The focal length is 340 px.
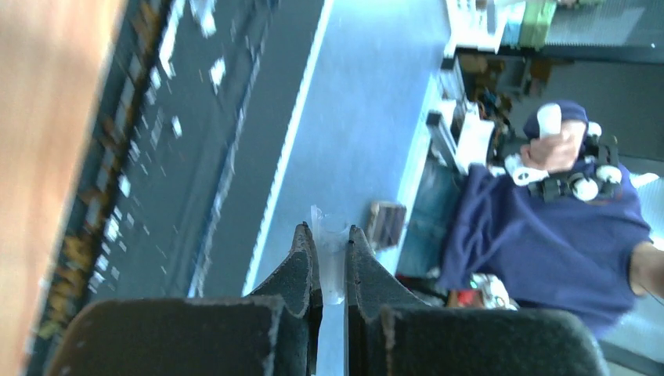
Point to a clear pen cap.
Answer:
(333, 259)

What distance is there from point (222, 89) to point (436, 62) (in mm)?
500

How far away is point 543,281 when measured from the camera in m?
0.887

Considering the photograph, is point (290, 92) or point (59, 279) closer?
point (59, 279)

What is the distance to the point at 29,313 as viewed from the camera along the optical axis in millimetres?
151

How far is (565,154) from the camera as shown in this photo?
69.3 centimetres

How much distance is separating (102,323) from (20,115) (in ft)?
0.493

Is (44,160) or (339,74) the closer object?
(44,160)

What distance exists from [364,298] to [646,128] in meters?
4.268

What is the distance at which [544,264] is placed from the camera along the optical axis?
0.888 metres

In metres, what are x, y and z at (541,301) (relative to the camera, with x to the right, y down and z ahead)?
(0.541, 0.295, 0.892)

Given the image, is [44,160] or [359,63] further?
[359,63]

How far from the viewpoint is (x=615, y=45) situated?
10.423 feet

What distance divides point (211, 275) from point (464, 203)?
83.4 cm

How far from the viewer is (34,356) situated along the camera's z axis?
15.9cm

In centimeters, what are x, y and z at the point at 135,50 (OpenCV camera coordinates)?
(-10.2, -7.0, 16.8)

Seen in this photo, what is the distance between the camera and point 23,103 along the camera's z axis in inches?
5.23

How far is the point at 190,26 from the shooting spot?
188 mm
